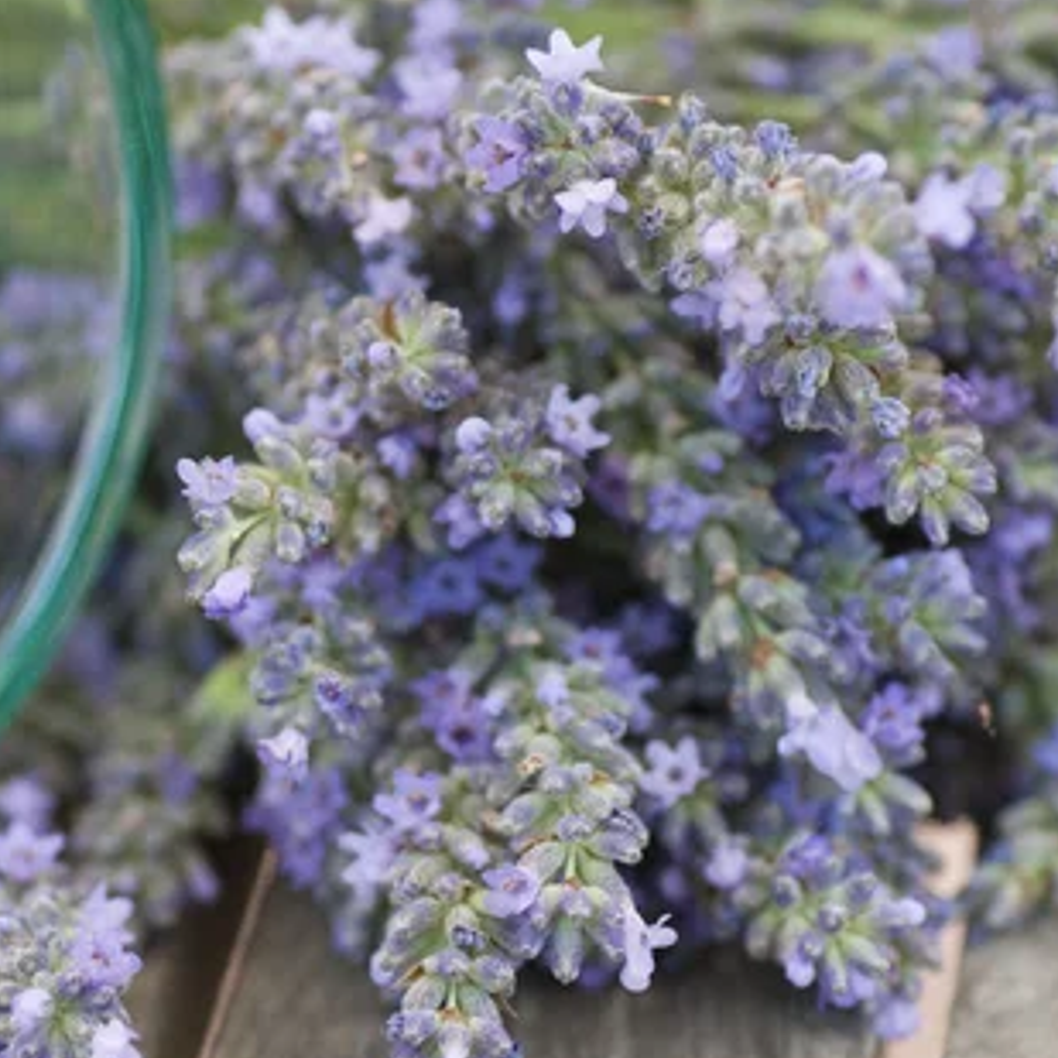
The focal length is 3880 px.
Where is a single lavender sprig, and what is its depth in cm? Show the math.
Position in the image: (754, 265)
Opposite edges: (515, 80), (994, 477)
Size in the image = √((994 − 515)² + (477 − 80)²) = 622 px
Real size ≈ 5.2 cm
Distance from the camera = focal length × real size ÷ size in the image = 3880 × 5.2 ÷ 622 = 32.4 cm
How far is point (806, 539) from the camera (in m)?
0.352
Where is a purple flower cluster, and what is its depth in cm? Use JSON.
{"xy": [32, 963], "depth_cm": 33.6}
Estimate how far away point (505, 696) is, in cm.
34.5
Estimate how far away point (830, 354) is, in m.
0.323
